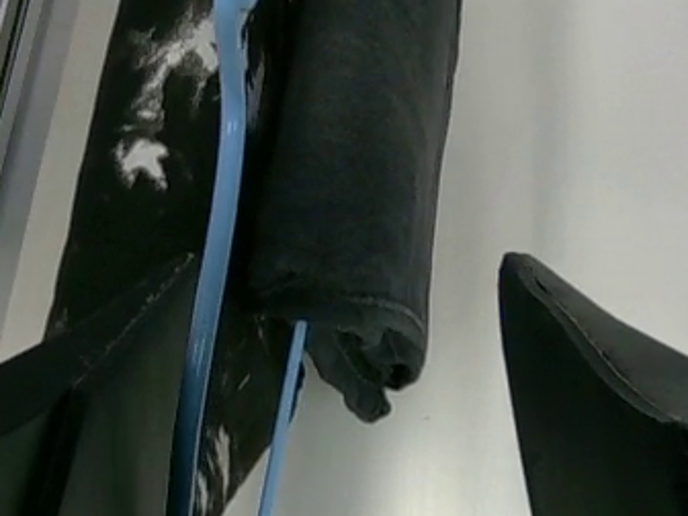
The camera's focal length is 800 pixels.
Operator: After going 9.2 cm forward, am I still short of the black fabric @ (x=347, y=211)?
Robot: No.
